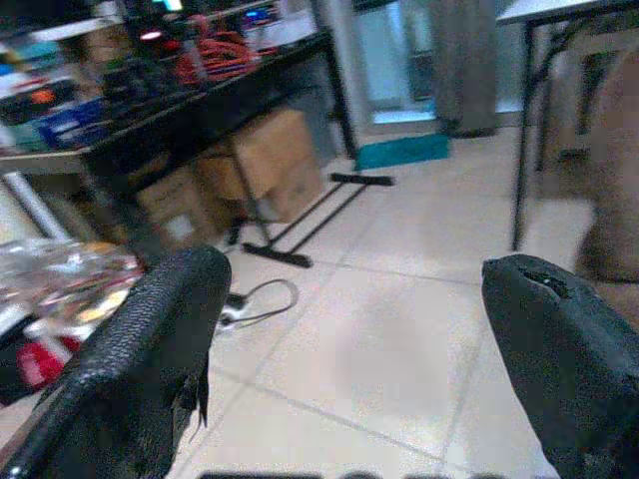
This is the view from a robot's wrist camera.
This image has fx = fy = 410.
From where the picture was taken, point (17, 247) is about 1186 mm away.
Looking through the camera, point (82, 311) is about 1111 mm away.
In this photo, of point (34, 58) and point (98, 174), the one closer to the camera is point (98, 174).
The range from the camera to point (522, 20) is 948 mm.
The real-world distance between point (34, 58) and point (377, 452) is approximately 1562 mm.
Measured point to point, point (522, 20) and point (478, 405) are 904 mm apart.
